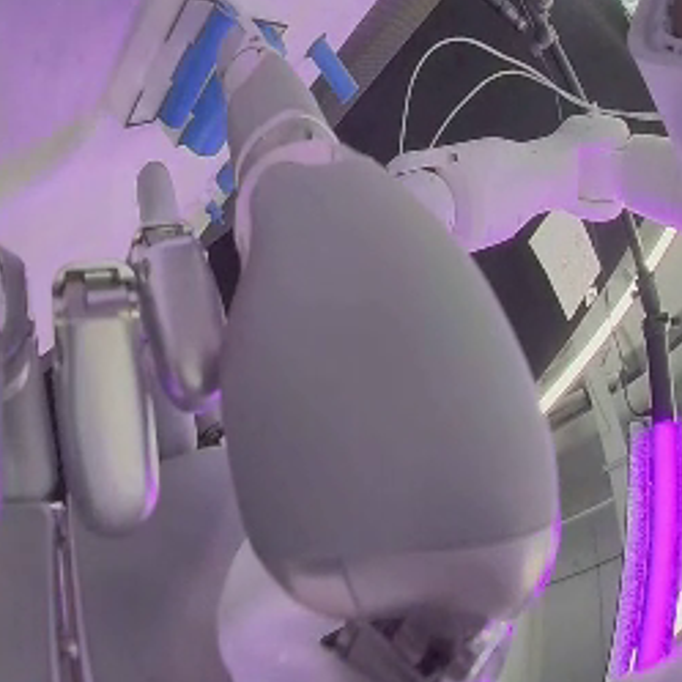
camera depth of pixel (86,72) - 3.7in
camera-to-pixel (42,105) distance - 3.4in
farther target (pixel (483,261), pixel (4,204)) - Pixel (483,261)
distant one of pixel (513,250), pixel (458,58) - Pixel (513,250)
